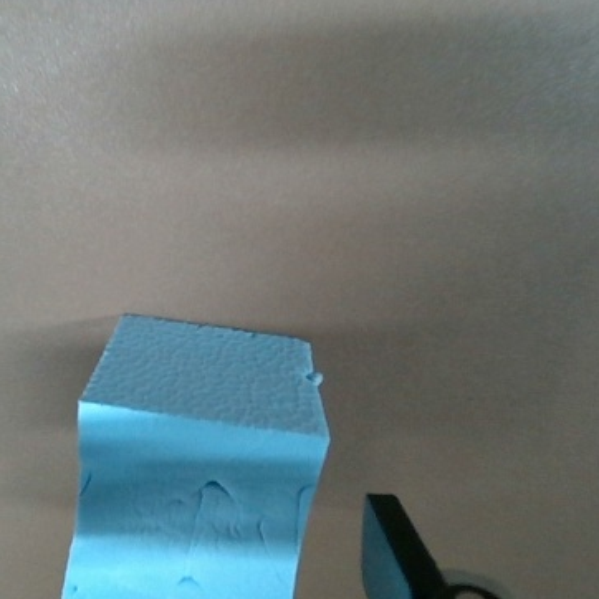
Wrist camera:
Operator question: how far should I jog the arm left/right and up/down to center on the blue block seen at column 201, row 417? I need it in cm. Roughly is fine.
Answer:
right 1, then up 4
